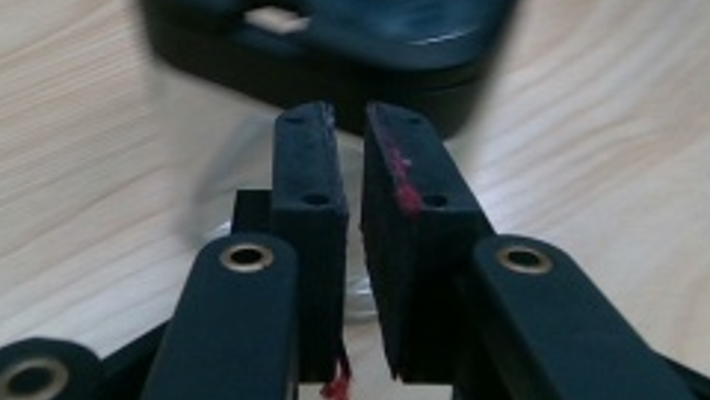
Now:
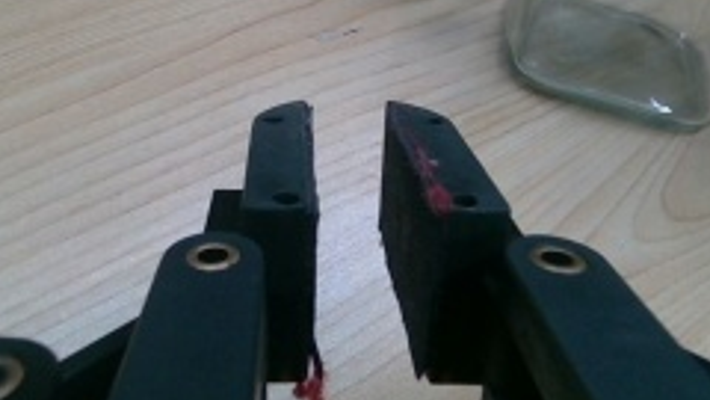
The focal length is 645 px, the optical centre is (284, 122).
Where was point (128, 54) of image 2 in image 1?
out of view
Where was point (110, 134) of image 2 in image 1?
out of view
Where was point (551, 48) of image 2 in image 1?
hidden
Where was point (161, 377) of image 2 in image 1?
on the gripper
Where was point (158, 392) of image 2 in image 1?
on the gripper
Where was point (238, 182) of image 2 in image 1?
out of view
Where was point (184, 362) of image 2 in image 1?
on the gripper
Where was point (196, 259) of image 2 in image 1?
on the gripper
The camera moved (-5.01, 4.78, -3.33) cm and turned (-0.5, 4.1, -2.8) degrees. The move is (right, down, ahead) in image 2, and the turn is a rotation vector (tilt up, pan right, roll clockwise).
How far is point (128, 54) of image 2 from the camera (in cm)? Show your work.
Same point in image 1: out of view, so can't triangulate
Depth: about 20.4 cm
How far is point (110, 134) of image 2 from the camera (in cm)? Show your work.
Same point in image 1: out of view, so can't triangulate
Depth: about 18.0 cm
